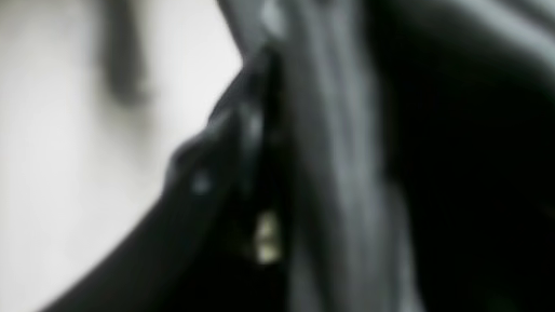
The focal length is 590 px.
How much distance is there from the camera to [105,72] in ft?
0.641

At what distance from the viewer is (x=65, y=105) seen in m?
0.202

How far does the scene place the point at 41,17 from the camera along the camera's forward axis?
198mm

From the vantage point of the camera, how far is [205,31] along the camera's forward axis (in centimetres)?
18.3

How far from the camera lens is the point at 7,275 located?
0.737 ft

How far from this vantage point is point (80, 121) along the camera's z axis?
20.2cm

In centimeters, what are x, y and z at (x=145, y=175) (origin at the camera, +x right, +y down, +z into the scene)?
(-4.2, 0.6, 19.9)

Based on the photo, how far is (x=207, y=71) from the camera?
18.5cm

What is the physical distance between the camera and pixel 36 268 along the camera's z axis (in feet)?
0.724

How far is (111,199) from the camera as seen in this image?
8.07 inches
